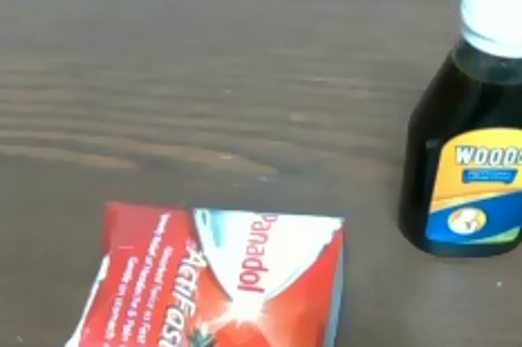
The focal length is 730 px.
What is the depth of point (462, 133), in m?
0.236
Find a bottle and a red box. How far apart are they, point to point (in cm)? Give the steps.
Bottle: pixel (487, 108), depth ≈ 23.0 cm
Red box: pixel (202, 319), depth ≈ 22.3 cm
Gap in the image plane ≈ 11.1 cm
Depth gap = 23.0 − 22.3 = 0.7 cm
Total distance = √(gap in the image plane² + depth gap²) = √(11.1² + 0.7²) = 11.1 cm
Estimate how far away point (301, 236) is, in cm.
24.6
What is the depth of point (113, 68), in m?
0.367
